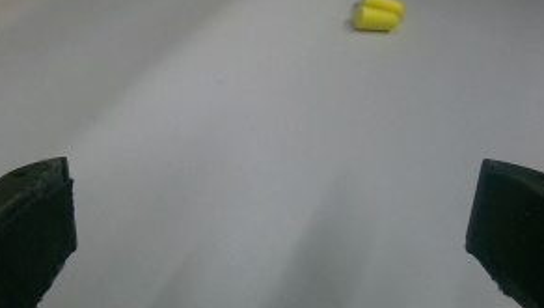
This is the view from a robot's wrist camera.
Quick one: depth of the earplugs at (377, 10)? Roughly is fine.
About 23 cm.

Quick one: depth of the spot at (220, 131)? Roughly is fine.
About 17 cm.

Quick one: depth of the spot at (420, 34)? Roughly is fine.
About 24 cm.

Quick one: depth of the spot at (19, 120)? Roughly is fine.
About 15 cm.

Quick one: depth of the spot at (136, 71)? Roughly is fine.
About 18 cm.

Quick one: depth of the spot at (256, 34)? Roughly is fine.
About 21 cm.

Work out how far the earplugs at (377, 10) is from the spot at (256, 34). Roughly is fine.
My estimate is 7 cm.

